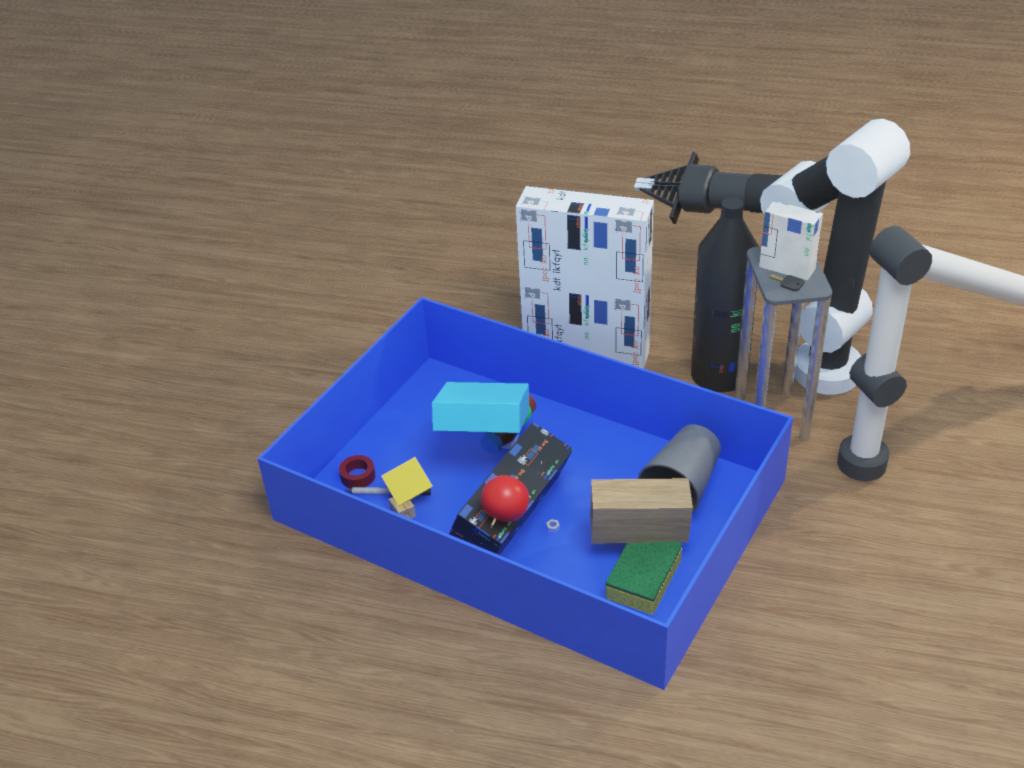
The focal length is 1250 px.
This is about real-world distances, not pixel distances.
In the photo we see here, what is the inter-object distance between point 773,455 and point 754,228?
2.300ft

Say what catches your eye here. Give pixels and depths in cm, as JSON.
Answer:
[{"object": "bottle", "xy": [720, 299], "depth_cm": 179.1}, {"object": "key", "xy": [789, 282], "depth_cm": 165.7}]

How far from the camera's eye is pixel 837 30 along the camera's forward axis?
9.200 ft

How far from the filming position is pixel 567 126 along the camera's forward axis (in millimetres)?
2539

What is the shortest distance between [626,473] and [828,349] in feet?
1.16

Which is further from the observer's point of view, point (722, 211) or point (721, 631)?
point (722, 211)

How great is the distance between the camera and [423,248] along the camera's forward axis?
223.5cm

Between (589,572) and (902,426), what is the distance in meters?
0.54

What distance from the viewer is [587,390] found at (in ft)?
6.08

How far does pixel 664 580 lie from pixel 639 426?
12.34 inches

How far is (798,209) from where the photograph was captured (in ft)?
5.36

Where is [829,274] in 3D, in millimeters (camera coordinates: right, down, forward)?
(452, -156, 1777)

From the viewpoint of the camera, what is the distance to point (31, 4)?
10.274ft

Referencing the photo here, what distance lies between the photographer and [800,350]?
6.285ft

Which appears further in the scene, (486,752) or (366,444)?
(366,444)

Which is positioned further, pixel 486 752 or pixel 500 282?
pixel 500 282

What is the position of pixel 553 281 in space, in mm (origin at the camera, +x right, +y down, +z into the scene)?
(62, -154, 1876)

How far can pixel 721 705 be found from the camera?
148.4 centimetres
